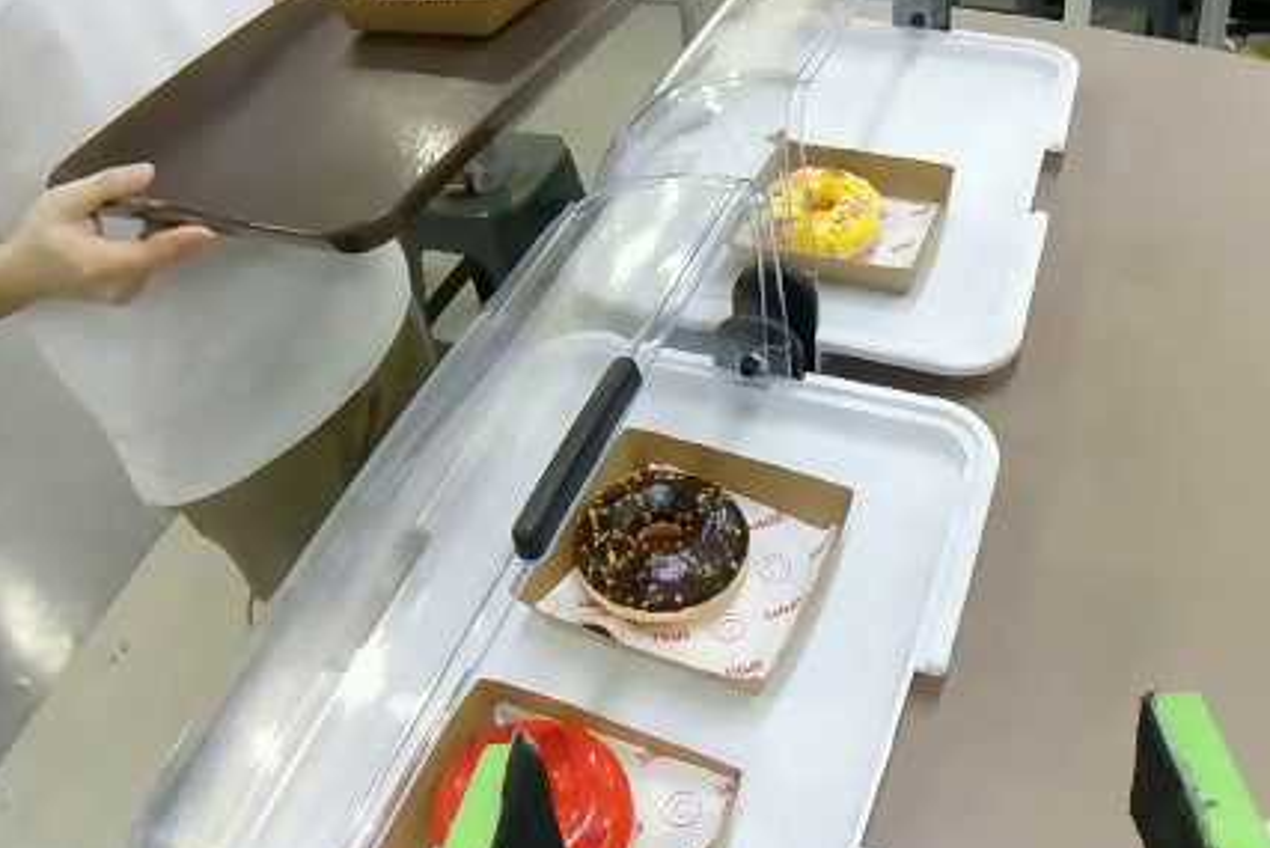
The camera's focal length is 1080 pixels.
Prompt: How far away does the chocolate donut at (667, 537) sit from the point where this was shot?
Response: Around 22.3in.

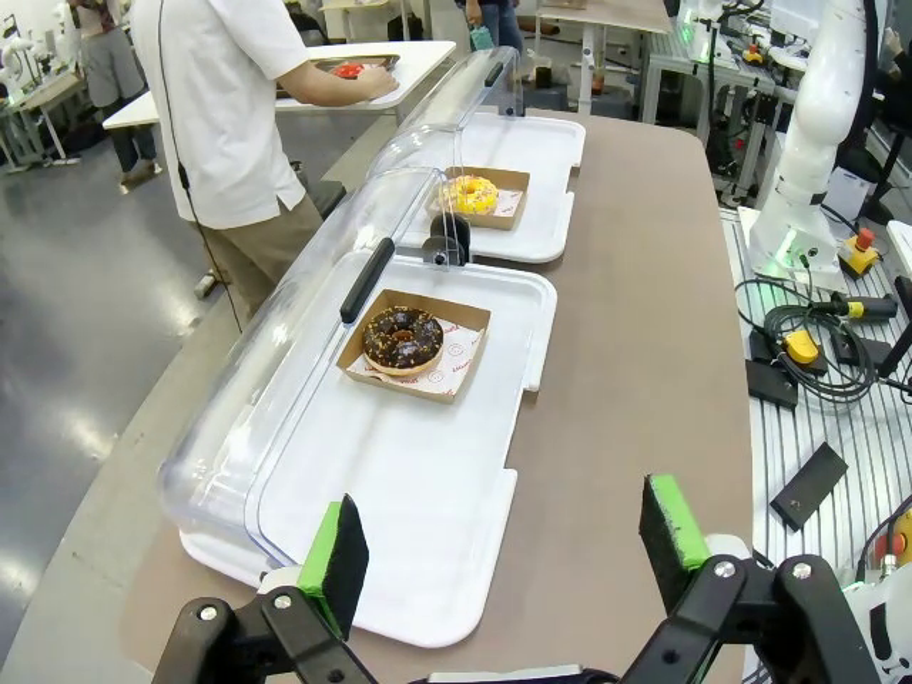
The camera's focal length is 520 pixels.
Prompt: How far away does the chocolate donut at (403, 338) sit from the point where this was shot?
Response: Around 22.7in.

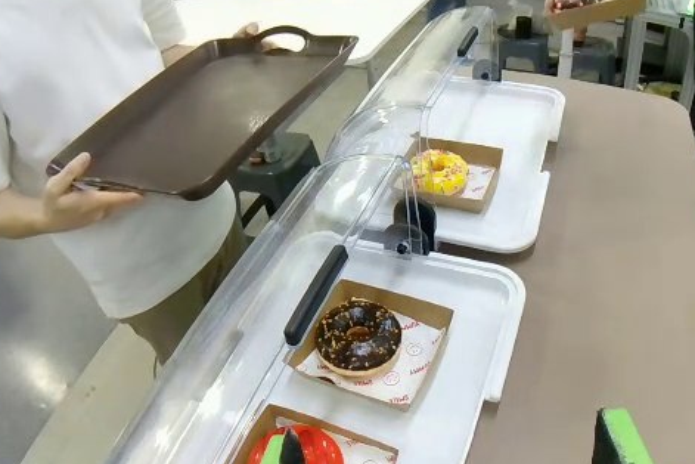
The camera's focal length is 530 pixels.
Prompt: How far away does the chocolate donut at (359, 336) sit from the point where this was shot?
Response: Around 22.1in.

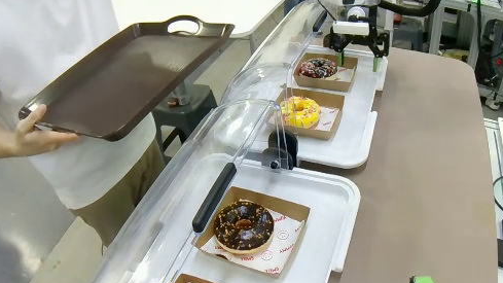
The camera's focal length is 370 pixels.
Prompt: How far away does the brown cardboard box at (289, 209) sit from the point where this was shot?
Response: Around 23.4in.

